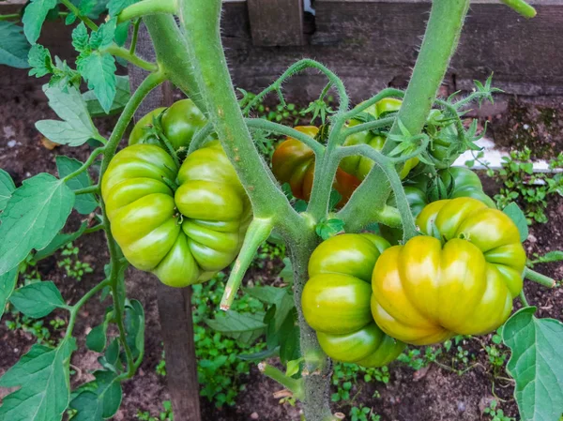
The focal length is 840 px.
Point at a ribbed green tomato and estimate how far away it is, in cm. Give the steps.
Pixel: (448, 275)
Edge pixels: (381, 327), (512, 224)
Apparent size = √((512 − 381)² + (327 − 224)²) = 167 px
True size ≈ 9.6 cm
Distance = focal length × true size / apparent size = 840 × 9.6 / 167 = 48.3 cm
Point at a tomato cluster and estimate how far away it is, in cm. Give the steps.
Pixel: (174, 201)
Edge pixels: (150, 112), (197, 281)
Apparent size = √((197 − 150)² + (281 − 112)²) = 175 px
True size ≈ 11.5 cm
Distance = focal length × true size / apparent size = 840 × 11.5 / 175 = 55.2 cm
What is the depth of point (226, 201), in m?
0.545
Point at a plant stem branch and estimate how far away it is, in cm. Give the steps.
Pixel: (245, 258)
Edge pixels: (221, 309), (264, 219)
Apparent size = √((264 − 221)² + (309 − 219)²) = 100 px
True size ≈ 5.8 cm
Distance = focal length × true size / apparent size = 840 × 5.8 / 100 = 48.7 cm
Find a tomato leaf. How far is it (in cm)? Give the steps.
Pixel: (69, 115)
Edge pixels: (54, 86), (78, 145)
Apparent size = √((78 − 54)² + (145 − 86)²) = 64 px
True size ≈ 4.5 cm
Distance = focal length × true size / apparent size = 840 × 4.5 / 64 = 59.1 cm
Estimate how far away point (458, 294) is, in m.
0.472
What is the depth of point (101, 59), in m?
0.470
